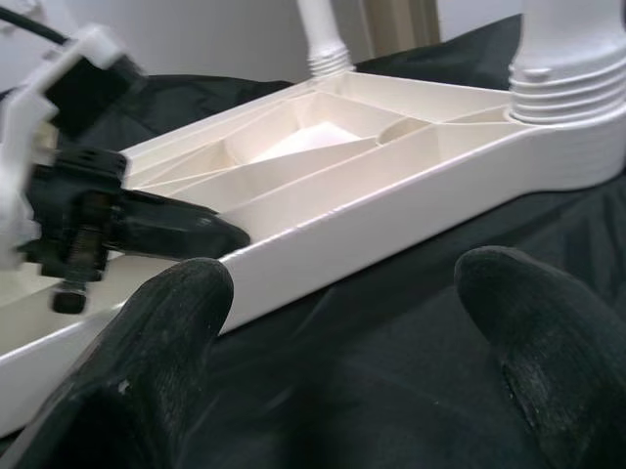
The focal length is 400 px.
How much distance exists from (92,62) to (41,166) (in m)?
0.047

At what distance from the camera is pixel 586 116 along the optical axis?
17.6 cm

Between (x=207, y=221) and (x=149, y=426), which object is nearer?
(x=149, y=426)

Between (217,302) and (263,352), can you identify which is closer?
(217,302)

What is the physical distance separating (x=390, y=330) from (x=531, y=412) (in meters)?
0.090

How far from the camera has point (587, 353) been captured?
0.065 meters

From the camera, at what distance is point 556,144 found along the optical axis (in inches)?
7.25

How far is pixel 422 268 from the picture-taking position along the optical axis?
18.7 centimetres

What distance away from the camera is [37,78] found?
0.489 ft

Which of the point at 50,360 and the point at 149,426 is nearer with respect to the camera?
the point at 149,426

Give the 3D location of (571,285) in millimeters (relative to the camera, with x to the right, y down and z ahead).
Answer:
(47, 10, 71)

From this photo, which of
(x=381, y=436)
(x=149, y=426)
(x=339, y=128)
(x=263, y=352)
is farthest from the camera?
(x=339, y=128)

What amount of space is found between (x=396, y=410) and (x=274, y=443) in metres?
0.043

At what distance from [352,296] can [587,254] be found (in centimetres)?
10.0

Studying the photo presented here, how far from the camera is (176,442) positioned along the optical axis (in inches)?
2.73

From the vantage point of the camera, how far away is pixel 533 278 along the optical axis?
0.077 m

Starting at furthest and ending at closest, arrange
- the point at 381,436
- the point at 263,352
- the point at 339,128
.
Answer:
the point at 339,128, the point at 263,352, the point at 381,436

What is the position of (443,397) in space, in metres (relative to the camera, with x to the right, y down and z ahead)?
(0.043, 0.055, 0.130)

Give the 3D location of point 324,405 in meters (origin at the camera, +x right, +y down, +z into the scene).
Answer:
(0.004, 0.063, 0.141)

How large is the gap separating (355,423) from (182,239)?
11.0 centimetres

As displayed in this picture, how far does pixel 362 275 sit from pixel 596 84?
5.19 inches

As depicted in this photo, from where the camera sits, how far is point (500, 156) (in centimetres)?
18.6

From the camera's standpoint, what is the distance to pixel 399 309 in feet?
0.558
